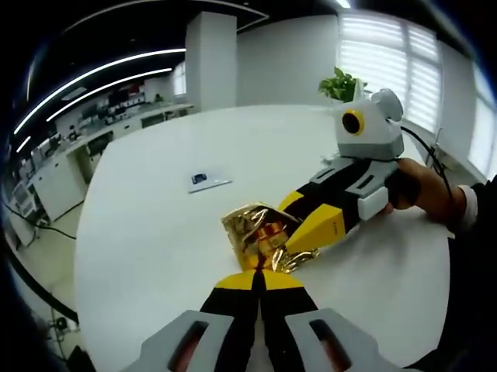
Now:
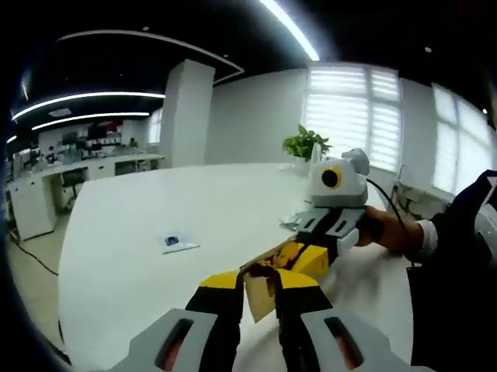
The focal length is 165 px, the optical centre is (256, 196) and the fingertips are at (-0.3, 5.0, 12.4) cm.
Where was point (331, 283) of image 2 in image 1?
[358, 248]
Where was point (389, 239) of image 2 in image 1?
[429, 202]
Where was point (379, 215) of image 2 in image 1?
[417, 171]
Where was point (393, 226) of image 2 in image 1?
[435, 186]
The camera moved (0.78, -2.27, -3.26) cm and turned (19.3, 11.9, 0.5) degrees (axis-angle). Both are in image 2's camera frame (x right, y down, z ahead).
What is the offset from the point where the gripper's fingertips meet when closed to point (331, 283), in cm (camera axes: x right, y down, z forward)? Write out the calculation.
In image 1: (358, 248)
Lens distortion: too large to triangulate
Estimated depth ≈ 18.5 cm
Right of the camera ≈ 10.3 cm
Down from the camera ≈ 11.9 cm
Offset = (right, down, depth) - fingertips = (10.3, 11.9, 18.5) - (-0.3, 5.0, 12.4) = (10.6, 6.9, 6.1) cm
Between the fingers? no
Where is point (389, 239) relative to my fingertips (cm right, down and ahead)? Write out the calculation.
In image 1: (429, 202)
Lens distortion: too large to triangulate
Estimated depth ≈ 21.2 cm
Right of the camera ≈ 23.5 cm
Down from the camera ≈ 7.7 cm
Offset = (right, down, depth) - fingertips = (23.5, 7.7, 21.2) - (-0.3, 5.0, 12.4) = (23.8, 2.7, 8.8) cm
Between the fingers? no
